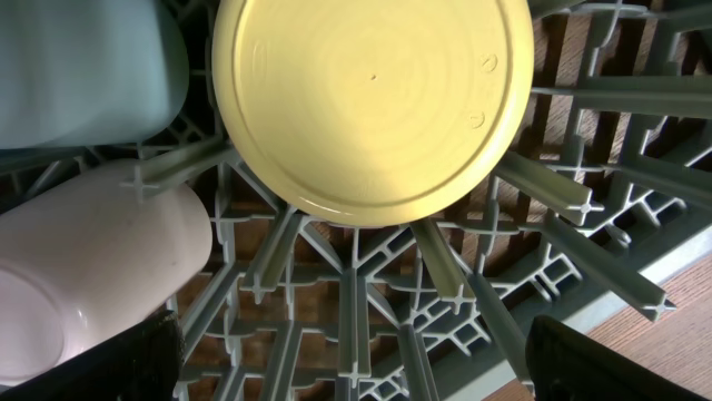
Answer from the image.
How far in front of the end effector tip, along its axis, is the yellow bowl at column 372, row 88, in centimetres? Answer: Looks like 4cm.
